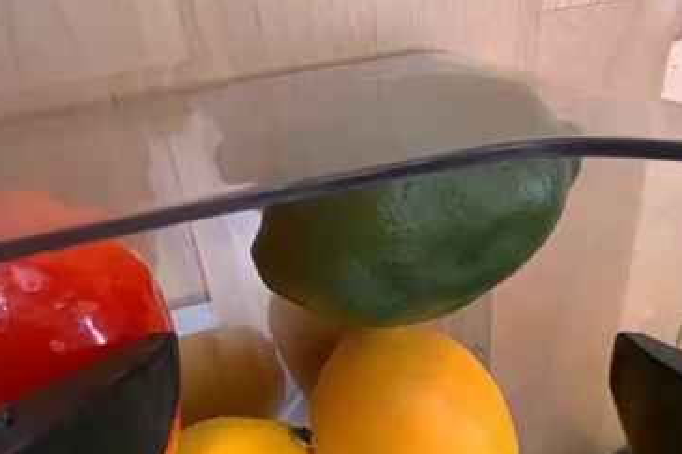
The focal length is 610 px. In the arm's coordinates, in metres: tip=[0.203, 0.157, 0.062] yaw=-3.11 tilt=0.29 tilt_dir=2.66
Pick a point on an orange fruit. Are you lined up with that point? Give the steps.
Orange fruit: pixel (413, 436)
Spot straight below the gripper: (372, 304)
Offset right in the image ≈ 0.013 m
Offset up in the image ≈ -0.044 m
Image right, in the arm's axes = (cos(yaw), sin(yaw)) = (cos(-3.11), sin(-3.11)) = (-1.000, -0.032)
Image up, in the arm's axes = (-sin(yaw), cos(yaw)) = (0.032, -1.000)
Move = offset right × image right + offset up × image up = 0.013 × (-1.000, -0.032) + (-0.044) × (0.032, -1.000) = (-0.014, 0.044) m
Goal = tip + move = (0.203, 0.157) + (-0.014, 0.044) = (0.189, 0.201) m
Distance to move = √((-0.014)² + 0.044²) = 0.046 m
Lined up (within 0.02 m)? 0.046 ≥ 0.02, so no
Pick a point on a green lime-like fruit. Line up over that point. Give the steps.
Green lime-like fruit: pixel (413, 230)
Spot straight below the gripper: (372, 304)
Offset right in the image ≈ 0.007 m
Offset up in the image ≈ 0.018 m
Image right, in the arm's axes = (cos(yaw), sin(yaw)) = (cos(-3.11), sin(-3.11)) = (-1.000, -0.032)
Image up, in the arm's axes = (-sin(yaw), cos(yaw)) = (0.032, -1.000)
Move = offset right × image right + offset up × image up = 0.007 × (-1.000, -0.032) + 0.018 × (0.032, -1.000) = (-0.006, -0.018) m
Goal = tip + move = (0.203, 0.157) + (-0.006, -0.018) = (0.197, 0.139) m
Distance to move = √((-0.006)² + (-0.018)²) = 0.019 m
Lined up already (within 0.02 m)? 0.019 < 0.02, so yes
